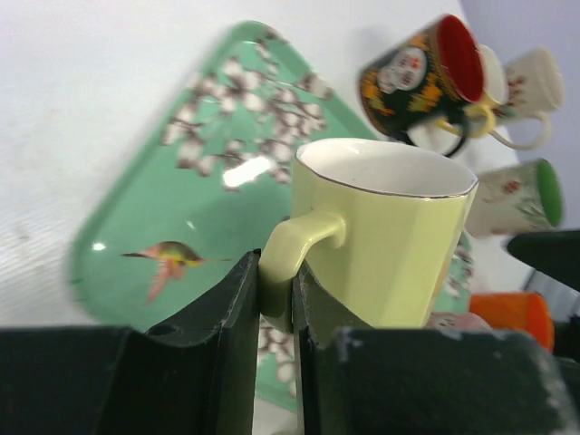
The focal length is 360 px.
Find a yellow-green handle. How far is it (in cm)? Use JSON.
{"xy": [291, 240], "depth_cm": 12.2}
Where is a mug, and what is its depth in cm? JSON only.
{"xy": [423, 82], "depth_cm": 38.2}
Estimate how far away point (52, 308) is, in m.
0.222
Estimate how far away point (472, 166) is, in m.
0.605
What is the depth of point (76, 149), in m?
0.245
